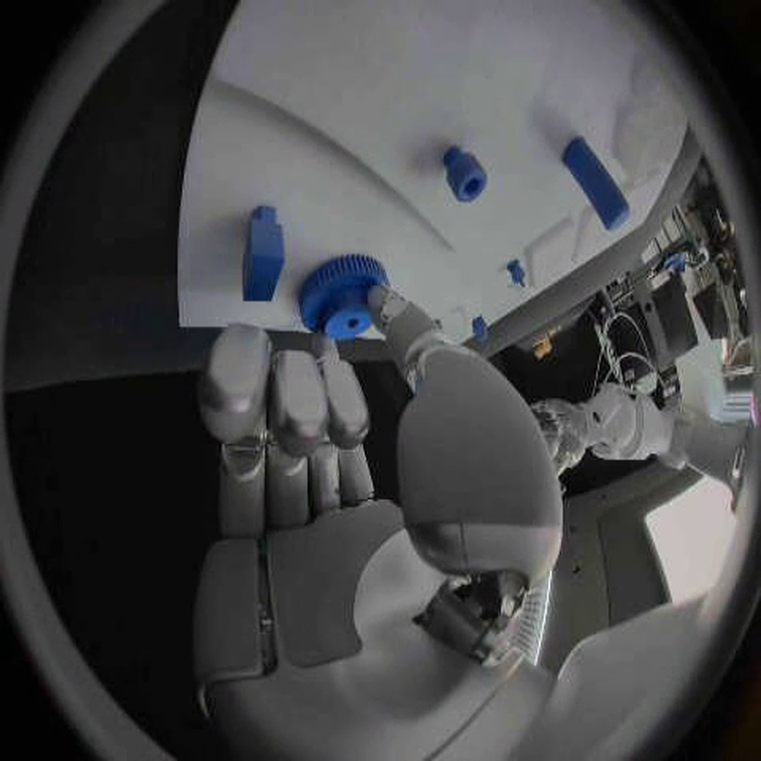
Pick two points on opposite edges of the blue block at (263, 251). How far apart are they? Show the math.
Real span: about 3.1 cm
Endpoints: (263, 206), (263, 300)
Span in pixels = 300 - 206 = 94 px
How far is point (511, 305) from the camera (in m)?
0.271
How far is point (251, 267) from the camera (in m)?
0.063
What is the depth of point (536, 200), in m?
0.097
